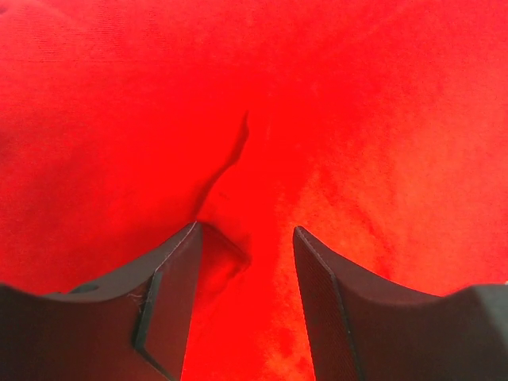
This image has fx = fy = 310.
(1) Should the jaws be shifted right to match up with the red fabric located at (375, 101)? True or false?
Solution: True
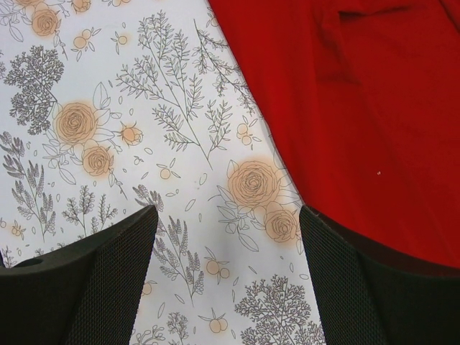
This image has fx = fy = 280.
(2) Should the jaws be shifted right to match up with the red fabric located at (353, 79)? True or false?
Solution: True
